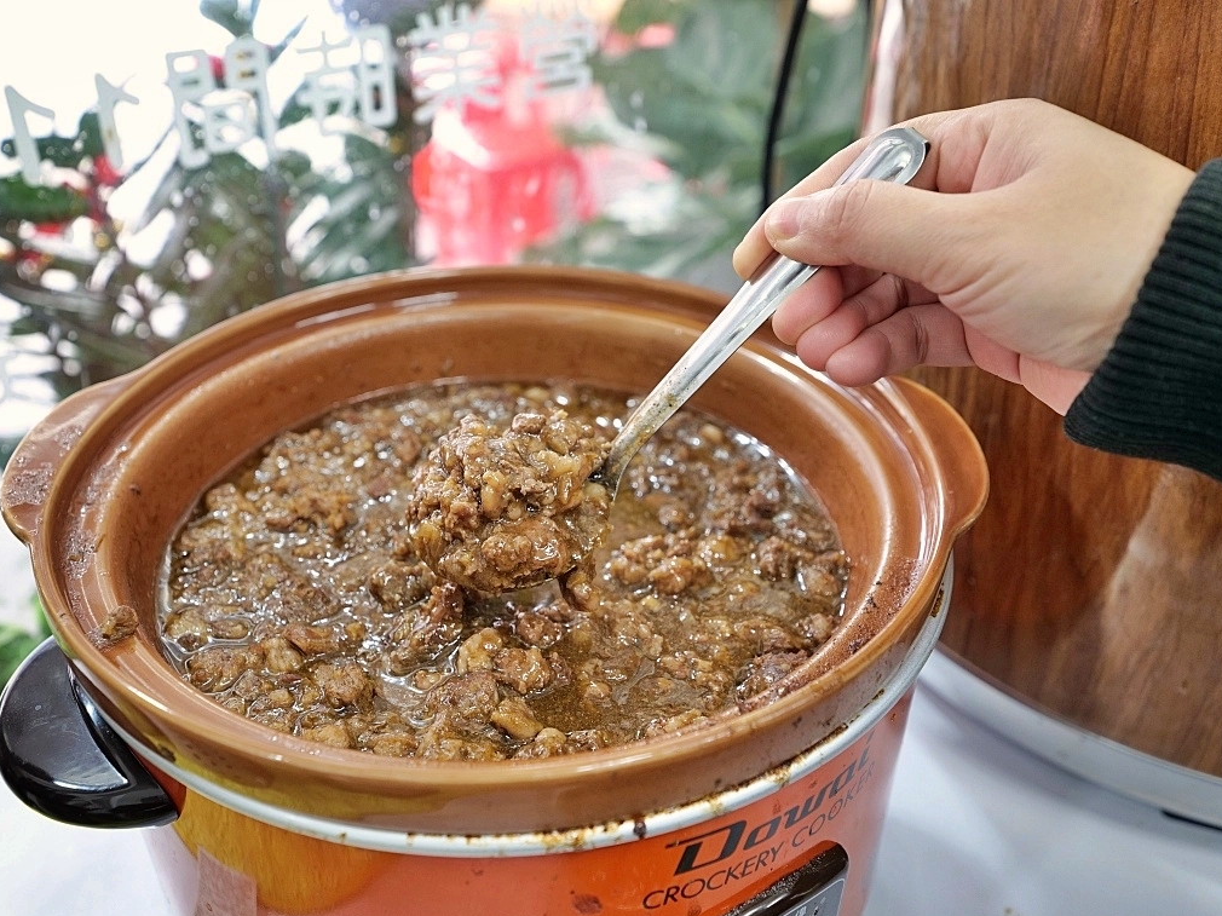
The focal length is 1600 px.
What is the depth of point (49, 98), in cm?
58.8
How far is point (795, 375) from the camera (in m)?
0.562
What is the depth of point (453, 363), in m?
0.608
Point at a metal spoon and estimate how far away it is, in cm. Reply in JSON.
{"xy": [750, 311], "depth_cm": 50.3}
